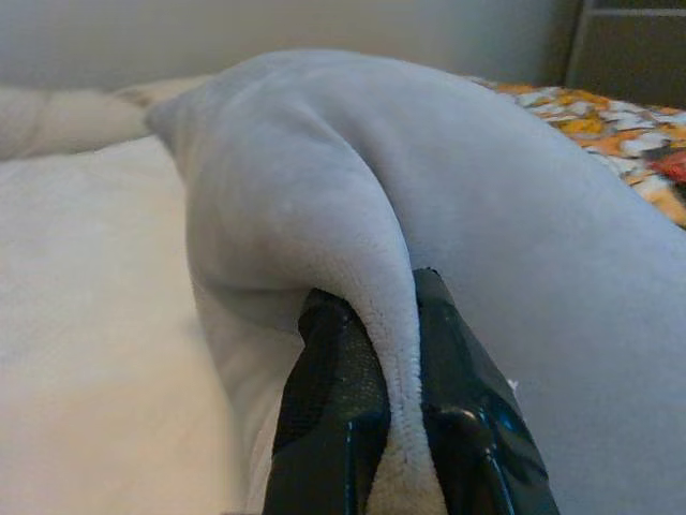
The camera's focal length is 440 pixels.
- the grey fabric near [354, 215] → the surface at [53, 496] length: 38.6 centimetres
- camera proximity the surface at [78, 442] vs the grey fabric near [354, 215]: The grey fabric near [354, 215]
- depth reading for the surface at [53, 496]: 33.3 centimetres
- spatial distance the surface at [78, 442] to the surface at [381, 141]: 39.4 centimetres
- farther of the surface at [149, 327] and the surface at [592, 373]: The surface at [149, 327]
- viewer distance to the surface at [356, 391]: 6.0 centimetres
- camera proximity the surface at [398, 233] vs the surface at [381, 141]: The surface at [398, 233]
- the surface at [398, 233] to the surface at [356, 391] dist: 3.3 centimetres
